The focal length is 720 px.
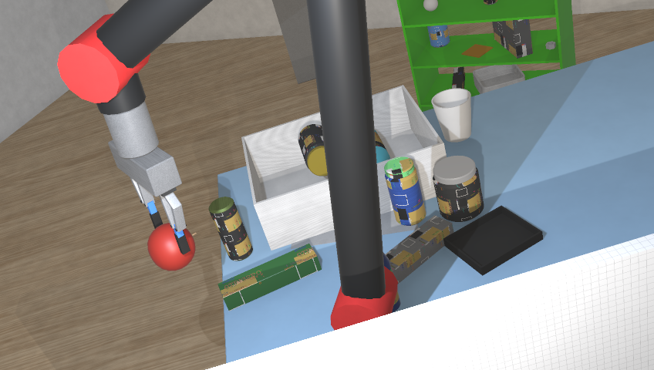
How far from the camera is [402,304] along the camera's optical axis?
1.27m

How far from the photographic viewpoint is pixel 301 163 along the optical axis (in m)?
1.75

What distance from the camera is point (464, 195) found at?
1373 mm

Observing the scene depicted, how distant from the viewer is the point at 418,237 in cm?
135.3

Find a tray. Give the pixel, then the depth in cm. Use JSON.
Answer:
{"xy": [493, 240], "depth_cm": 134.4}

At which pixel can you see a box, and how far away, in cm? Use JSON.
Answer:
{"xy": [419, 247], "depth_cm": 132.9}

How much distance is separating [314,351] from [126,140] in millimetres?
454

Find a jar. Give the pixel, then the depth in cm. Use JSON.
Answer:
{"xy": [405, 191], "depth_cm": 139.2}

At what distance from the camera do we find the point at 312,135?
1572 mm

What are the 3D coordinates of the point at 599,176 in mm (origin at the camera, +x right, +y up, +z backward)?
(539, 18, -1423)

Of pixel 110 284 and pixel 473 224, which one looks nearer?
pixel 473 224

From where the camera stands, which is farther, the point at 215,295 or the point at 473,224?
the point at 215,295

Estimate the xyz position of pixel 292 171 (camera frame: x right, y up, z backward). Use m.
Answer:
(-0.082, 0.032, -1.729)

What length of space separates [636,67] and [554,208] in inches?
22.28

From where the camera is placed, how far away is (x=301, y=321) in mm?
1300

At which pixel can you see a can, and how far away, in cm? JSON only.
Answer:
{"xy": [230, 228], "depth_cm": 144.7}

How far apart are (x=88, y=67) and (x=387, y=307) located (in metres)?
0.55

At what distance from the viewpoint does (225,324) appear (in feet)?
4.42

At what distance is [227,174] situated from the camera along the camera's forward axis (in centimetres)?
180.3

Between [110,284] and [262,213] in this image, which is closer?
[262,213]

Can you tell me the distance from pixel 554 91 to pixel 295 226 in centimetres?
73.1
